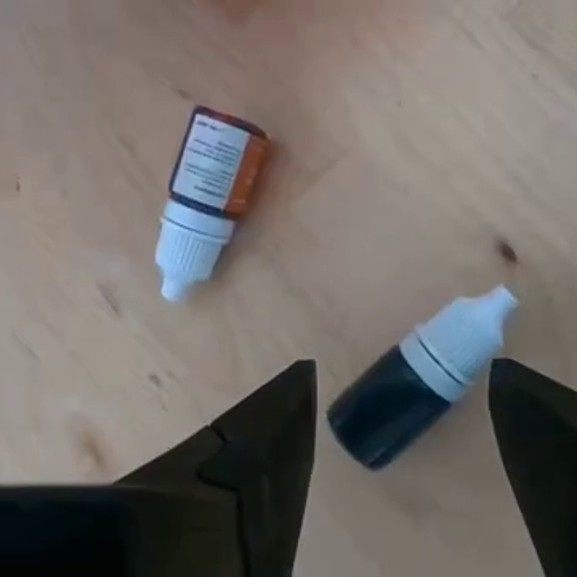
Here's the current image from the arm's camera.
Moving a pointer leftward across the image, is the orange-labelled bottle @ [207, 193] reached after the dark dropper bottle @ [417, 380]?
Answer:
yes
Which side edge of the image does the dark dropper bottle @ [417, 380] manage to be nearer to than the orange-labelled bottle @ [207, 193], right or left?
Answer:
right
